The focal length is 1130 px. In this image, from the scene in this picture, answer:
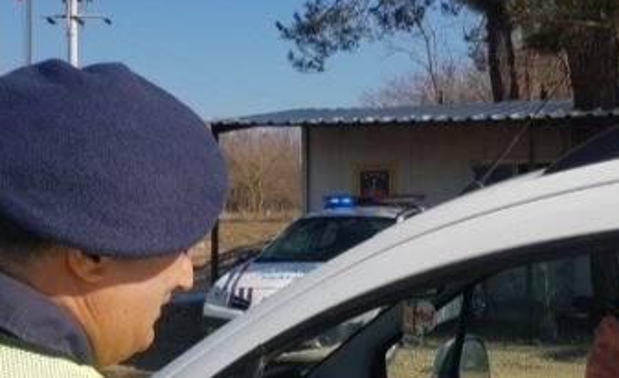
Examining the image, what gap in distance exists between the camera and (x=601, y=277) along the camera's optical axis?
2.08 m

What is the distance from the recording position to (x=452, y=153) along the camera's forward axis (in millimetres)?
18571

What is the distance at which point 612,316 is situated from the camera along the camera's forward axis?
216 cm

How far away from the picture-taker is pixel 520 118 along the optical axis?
55.0 ft

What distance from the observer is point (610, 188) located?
5.18 ft

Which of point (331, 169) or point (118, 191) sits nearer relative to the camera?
point (118, 191)

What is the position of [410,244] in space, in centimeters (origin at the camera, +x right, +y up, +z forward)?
(15, -8, 167)

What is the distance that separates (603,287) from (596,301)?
110 mm

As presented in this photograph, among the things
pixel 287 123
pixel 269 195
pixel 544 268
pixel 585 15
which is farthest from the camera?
pixel 269 195

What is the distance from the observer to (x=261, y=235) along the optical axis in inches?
1552

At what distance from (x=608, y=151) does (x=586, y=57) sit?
11.6 meters

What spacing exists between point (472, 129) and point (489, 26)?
5.47 metres

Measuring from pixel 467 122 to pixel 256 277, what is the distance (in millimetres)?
7365

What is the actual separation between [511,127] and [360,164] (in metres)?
2.67

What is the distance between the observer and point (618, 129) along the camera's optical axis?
6.49ft

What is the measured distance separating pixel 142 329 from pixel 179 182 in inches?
7.6

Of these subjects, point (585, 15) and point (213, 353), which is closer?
point (213, 353)

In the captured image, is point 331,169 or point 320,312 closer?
point 320,312

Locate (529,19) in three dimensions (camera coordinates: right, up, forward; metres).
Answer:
(2.27, 1.75, 11.68)

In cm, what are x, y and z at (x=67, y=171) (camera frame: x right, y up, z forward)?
(-22, 2, 104)

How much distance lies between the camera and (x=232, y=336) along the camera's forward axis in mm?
1775

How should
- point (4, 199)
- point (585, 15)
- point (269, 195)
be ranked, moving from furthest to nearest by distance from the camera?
point (269, 195), point (585, 15), point (4, 199)

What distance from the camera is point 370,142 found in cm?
1919
